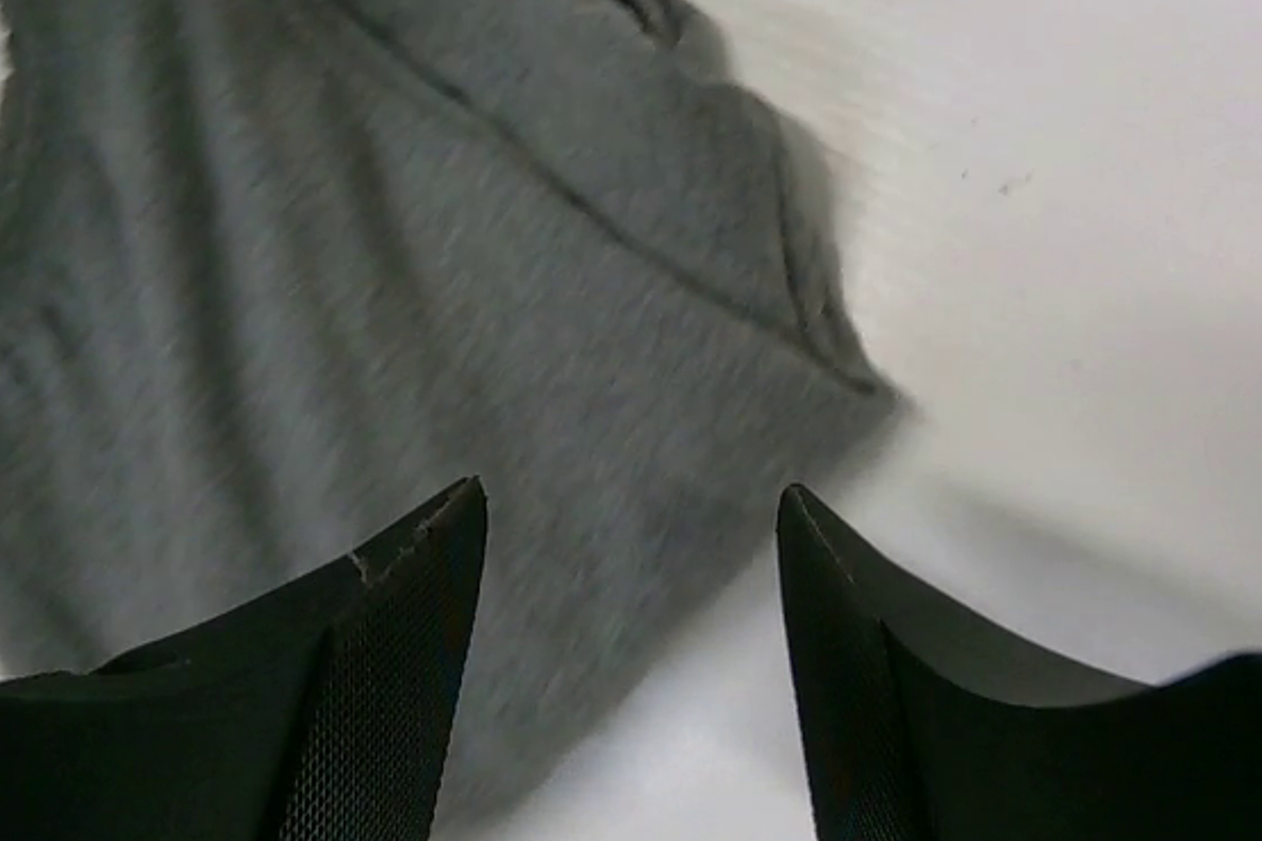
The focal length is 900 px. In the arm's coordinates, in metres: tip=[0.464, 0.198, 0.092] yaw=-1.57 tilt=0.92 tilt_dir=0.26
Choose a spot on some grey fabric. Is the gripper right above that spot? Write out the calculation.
Grey fabric: pixel (378, 201)
Where the gripper would land: (718, 476)
Offset right in the image ≈ -0.077 m
Offset up in the image ≈ 0.063 m
Image right, in the arm's axes = (cos(yaw), sin(yaw)) = (cos(-1.57), sin(-1.57)) = (0.001, -1.000)
Image up, in the arm's axes = (-sin(yaw), cos(yaw)) = (1.000, 0.001)
Move = offset right · image right + offset up · image up = -0.077 · (0.001, -1.000) + 0.063 · (1.000, 0.001) = (0.063, 0.077) m
New position = tip + move = (0.464, 0.198) + (0.063, 0.077) = (0.527, 0.275) m
Length of the move = √(0.063² + 0.077²) = 0.099 m
Lined up (within 0.02 m)? 0.099 ≥ 0.02, so no
